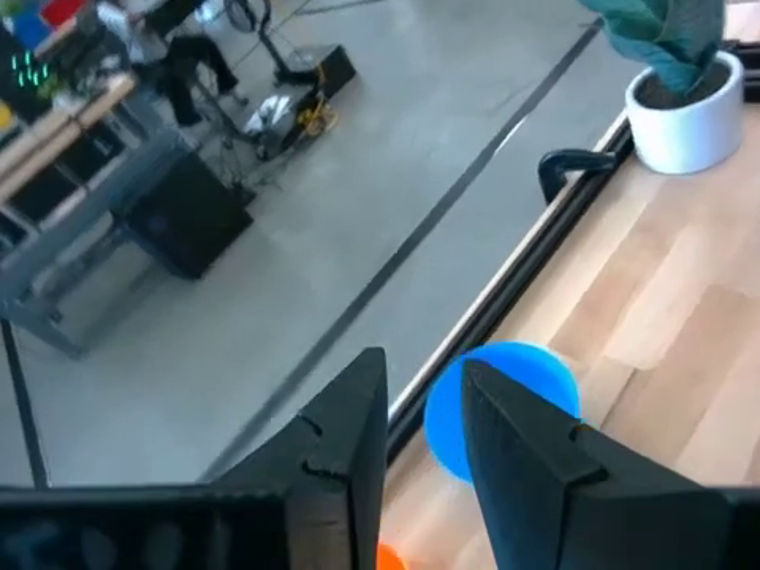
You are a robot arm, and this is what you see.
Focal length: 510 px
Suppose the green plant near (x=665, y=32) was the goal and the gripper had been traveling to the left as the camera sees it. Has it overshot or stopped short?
overshot
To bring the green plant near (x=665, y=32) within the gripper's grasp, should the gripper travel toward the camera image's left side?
no
